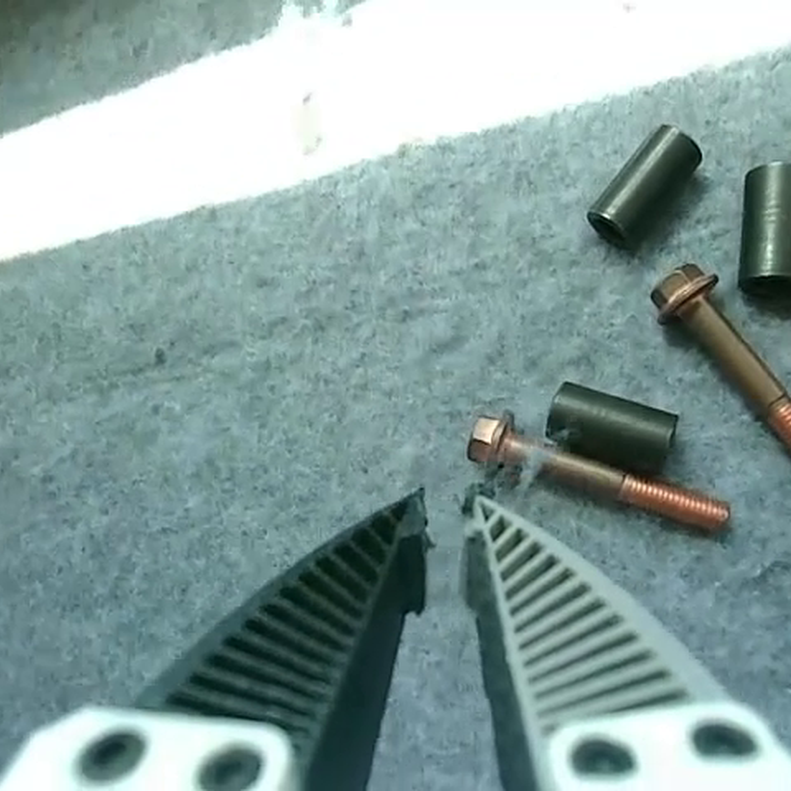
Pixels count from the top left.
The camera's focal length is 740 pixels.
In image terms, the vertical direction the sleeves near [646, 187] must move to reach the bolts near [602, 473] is down.
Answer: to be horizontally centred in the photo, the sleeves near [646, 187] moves left.
